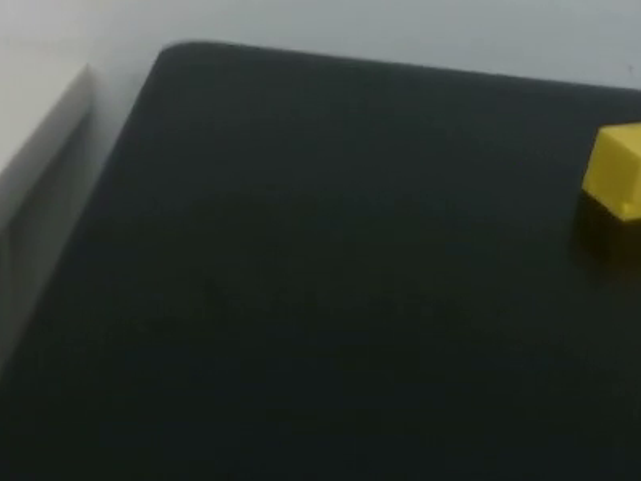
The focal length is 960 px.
Q: How far is the spot at pixel (415, 457) to the spot at pixel (199, 467), in m?
A: 0.076 meters.
Q: For this image, is the camera closer to the spot at pixel (247, 465) or not, when compared with the spot at pixel (252, 114)?
A: Yes.
Q: Order the spot at pixel (553, 217) and the spot at pixel (282, 404) by distance to the camera: which is closest?
A: The spot at pixel (282, 404).
Q: depth of the spot at pixel (199, 467)
In m, please.
A: 0.330 meters.
Q: Checking: how far is the spot at pixel (415, 457) from my camera right now, in m?
A: 0.344 meters.
Q: In three-dimensional space, how far apart are the spot at pixel (252, 114) and the spot at pixel (310, 108), in m?
A: 0.041 meters.
